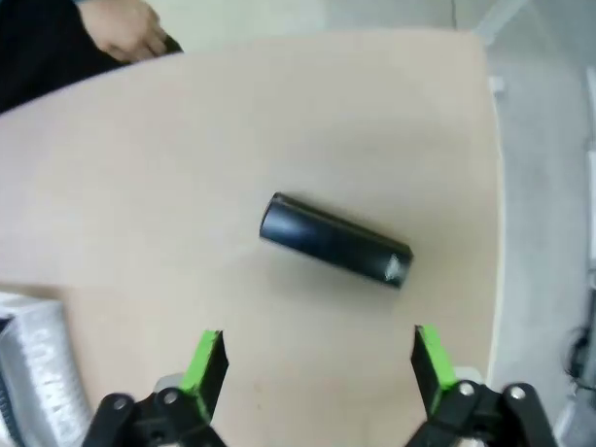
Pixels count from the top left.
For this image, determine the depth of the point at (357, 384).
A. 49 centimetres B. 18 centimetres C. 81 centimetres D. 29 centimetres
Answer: D. 29 centimetres
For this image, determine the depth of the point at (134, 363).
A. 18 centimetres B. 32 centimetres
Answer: B. 32 centimetres
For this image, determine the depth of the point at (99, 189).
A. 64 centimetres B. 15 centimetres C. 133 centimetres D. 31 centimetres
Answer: D. 31 centimetres
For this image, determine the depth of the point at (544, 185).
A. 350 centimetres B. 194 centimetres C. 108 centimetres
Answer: C. 108 centimetres
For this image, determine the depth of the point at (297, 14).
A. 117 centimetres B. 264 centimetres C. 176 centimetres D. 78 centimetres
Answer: A. 117 centimetres
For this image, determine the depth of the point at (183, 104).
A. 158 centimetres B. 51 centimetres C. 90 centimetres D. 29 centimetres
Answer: D. 29 centimetres
